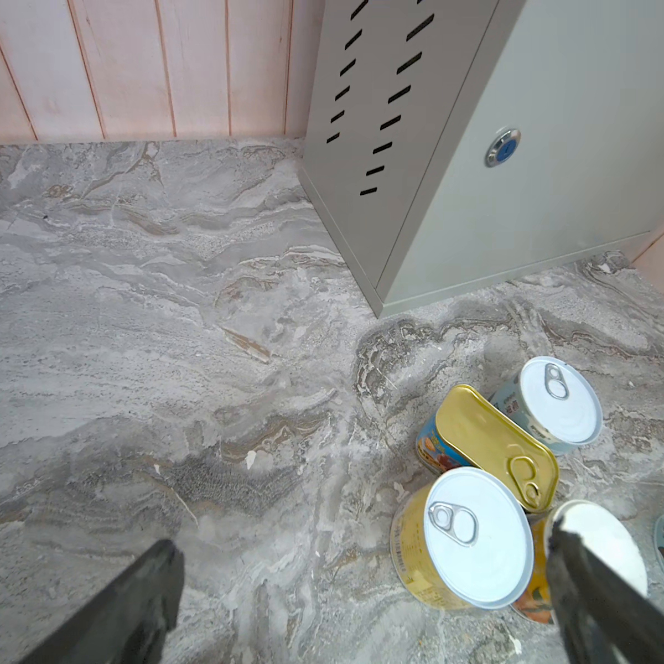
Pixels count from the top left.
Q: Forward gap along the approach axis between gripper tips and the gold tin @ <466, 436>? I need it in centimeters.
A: 15.9 cm or so.
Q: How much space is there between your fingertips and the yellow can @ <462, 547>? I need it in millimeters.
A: I estimate 161 mm.
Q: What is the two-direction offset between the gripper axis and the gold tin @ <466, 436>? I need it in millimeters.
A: The alignment correction needed for the gold tin @ <466, 436> in gripper coordinates is 82 mm to the right and 98 mm down.
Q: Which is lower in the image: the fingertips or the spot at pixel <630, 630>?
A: The spot at pixel <630, 630> is lower in the image.
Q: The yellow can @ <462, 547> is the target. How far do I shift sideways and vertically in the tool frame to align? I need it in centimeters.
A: Move the gripper 6.4 cm to the right and 11.9 cm down.
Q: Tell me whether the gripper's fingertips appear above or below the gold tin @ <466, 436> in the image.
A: In the image, the gripper's fingertips are below the gold tin @ <466, 436>.
